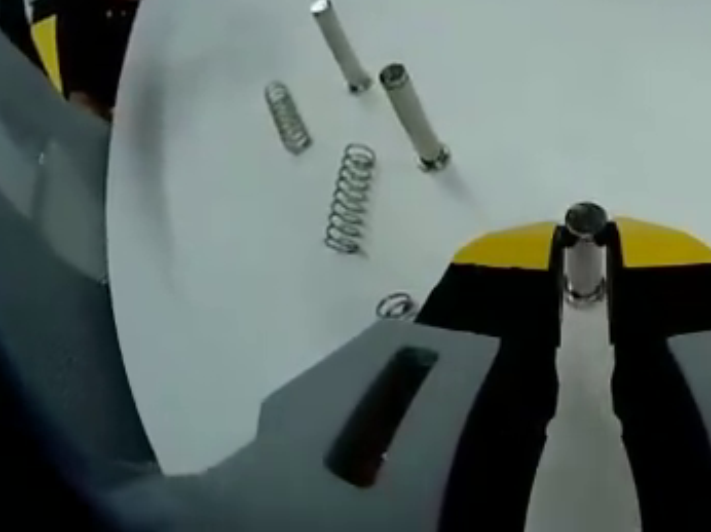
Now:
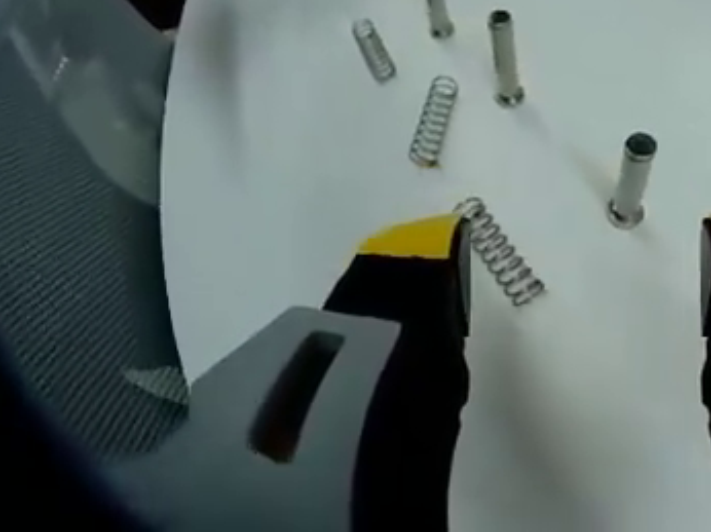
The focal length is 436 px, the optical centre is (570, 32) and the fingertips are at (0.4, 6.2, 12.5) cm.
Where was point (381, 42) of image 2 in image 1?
[294, 106]
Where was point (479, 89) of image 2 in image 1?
[401, 151]
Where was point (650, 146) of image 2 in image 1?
[594, 219]
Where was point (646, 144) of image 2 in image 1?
[590, 217]
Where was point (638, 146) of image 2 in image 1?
[579, 222]
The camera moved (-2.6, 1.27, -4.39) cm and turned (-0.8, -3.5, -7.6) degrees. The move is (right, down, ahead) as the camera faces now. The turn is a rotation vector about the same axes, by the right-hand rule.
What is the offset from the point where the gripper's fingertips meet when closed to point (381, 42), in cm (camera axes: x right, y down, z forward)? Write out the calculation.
Same point in image 1: (294, 106)
Lens distortion: too large to triangulate
Estimated depth ~ 26.8 cm
Right of the camera ~ -12.5 cm
Down from the camera ~ 0.6 cm
Offset = (right, down, depth) - fingertips = (-12.5, 0.6, 26.8) - (0.4, 6.2, 12.5) = (-12.9, -5.6, 14.3) cm
Between the fingers? no
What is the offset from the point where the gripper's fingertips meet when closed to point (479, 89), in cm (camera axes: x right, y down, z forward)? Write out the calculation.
Same point in image 1: (401, 151)
Lens distortion: too large to triangulate
Estimated depth ~ 24.7 cm
Right of the camera ~ -5.3 cm
Down from the camera ~ 3.3 cm
Offset = (right, down, depth) - fingertips = (-5.3, 3.3, 24.7) - (0.4, 6.2, 12.5) = (-5.7, -2.9, 12.2) cm
Between the fingers? no
